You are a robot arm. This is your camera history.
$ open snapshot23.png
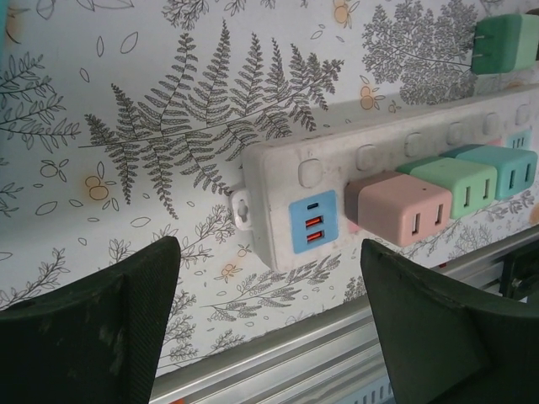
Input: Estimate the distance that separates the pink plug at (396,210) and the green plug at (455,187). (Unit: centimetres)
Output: 4
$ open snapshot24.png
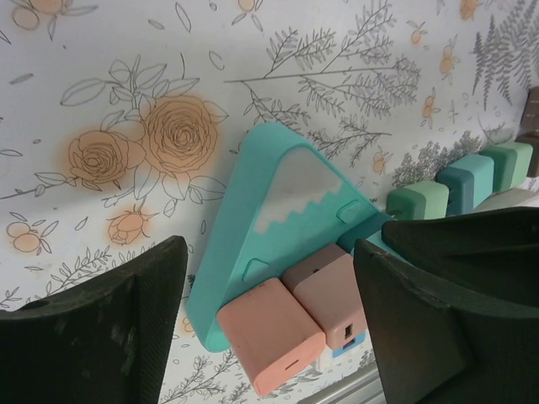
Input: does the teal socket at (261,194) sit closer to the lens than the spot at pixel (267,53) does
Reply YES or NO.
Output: YES
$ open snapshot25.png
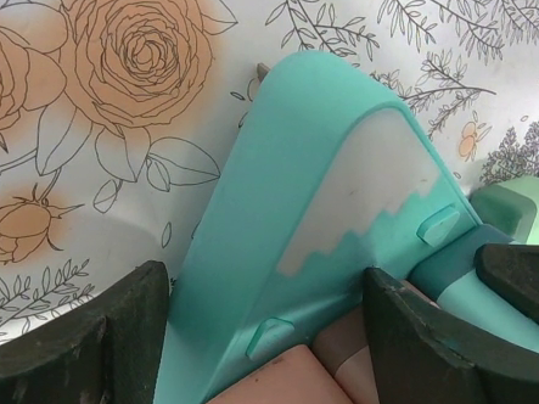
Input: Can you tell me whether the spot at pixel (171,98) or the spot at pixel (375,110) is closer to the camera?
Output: spot at pixel (375,110)
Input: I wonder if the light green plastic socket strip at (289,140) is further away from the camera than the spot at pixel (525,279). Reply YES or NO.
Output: NO
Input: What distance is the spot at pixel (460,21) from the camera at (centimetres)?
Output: 18
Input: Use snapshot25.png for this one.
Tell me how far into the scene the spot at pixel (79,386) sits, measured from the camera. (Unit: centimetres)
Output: 8
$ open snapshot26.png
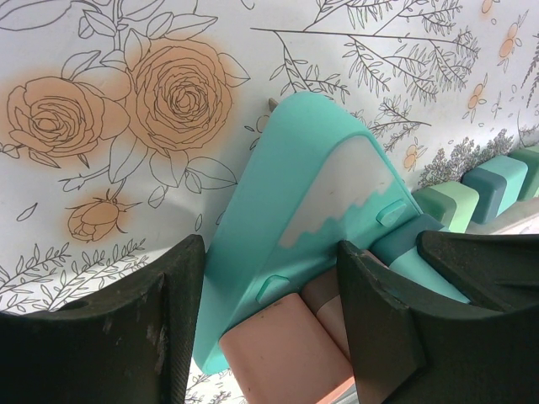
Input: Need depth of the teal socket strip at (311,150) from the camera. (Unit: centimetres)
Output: 11
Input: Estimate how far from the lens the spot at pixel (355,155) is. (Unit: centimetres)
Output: 11
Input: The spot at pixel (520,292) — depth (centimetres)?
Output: 13
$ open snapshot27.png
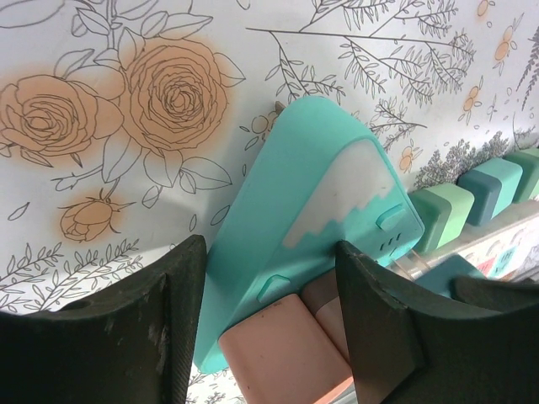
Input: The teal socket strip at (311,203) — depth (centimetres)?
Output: 12
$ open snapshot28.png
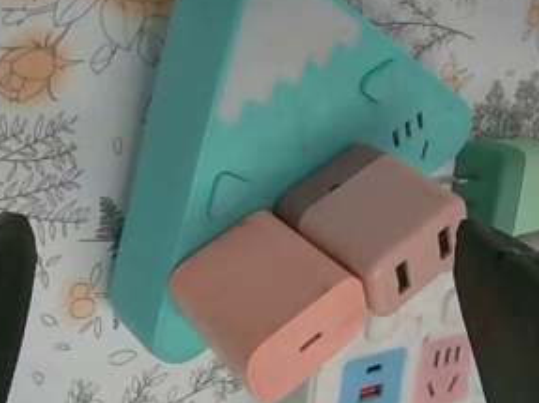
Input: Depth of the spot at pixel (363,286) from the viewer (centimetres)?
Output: 22
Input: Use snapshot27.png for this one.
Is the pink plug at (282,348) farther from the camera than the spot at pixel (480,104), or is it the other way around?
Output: spot at pixel (480,104)
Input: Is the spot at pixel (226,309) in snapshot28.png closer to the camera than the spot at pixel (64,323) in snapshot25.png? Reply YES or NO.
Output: NO
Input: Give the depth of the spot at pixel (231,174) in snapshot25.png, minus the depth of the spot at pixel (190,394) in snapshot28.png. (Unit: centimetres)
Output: -17
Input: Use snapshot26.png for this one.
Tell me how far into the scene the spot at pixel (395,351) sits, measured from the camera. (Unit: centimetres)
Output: 7
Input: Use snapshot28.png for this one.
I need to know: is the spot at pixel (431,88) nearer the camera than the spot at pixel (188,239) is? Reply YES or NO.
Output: NO
